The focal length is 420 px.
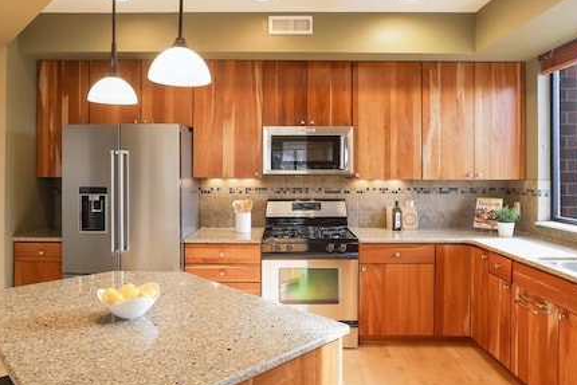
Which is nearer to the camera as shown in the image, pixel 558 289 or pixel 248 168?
pixel 558 289

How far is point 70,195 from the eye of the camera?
3.22 meters

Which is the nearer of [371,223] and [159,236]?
[159,236]

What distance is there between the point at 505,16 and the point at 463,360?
8.15 ft

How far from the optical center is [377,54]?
130 inches

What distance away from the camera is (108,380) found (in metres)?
1.12

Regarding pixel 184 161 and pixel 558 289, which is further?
pixel 184 161

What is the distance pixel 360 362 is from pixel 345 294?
493 millimetres

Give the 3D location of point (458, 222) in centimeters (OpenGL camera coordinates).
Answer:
(161, -28, -398)

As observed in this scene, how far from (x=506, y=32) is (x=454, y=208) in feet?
5.60

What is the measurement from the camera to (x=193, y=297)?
1893mm

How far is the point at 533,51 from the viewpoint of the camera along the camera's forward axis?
3230mm

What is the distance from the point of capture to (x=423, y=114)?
3.58 m

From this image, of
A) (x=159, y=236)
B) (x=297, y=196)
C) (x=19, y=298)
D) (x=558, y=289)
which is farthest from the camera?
(x=297, y=196)

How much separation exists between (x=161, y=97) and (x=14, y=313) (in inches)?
90.9

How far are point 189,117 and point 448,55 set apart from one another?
220cm

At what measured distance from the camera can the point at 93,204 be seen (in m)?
3.21

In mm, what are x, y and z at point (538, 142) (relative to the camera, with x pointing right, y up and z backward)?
(2073, 414, -3438)

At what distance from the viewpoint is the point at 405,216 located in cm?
378

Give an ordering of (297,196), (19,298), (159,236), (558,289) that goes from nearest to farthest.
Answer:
(19,298) → (558,289) → (159,236) → (297,196)

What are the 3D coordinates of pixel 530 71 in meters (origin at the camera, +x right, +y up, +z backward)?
(2.05, 1.02, -3.48)

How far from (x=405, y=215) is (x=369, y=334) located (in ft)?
3.57

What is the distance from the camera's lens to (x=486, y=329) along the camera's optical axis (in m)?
3.12
